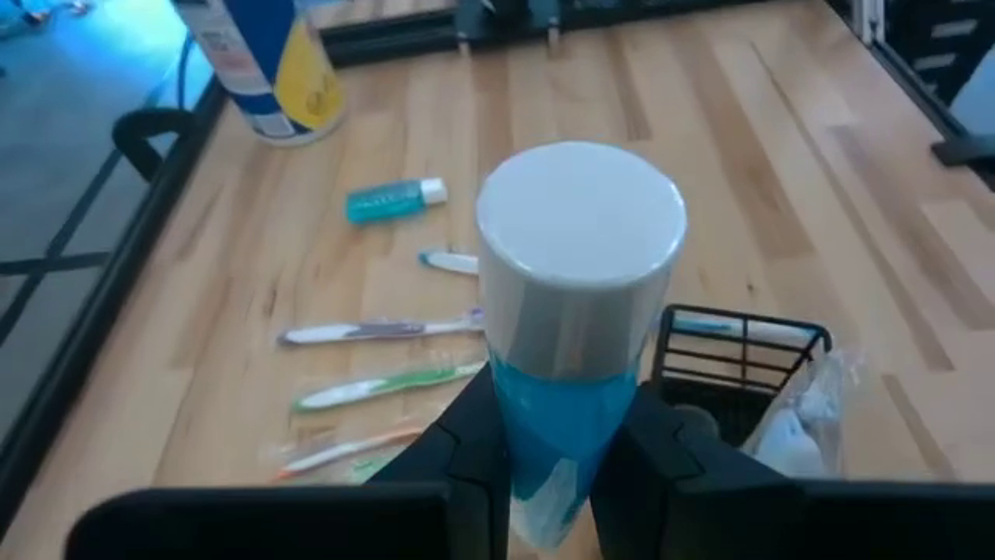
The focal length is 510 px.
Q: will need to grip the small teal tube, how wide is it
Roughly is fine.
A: Close to 34 mm.
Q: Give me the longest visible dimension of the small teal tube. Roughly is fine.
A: It's about 92 mm long.
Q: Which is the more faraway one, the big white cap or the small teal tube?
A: The small teal tube is the farther one.
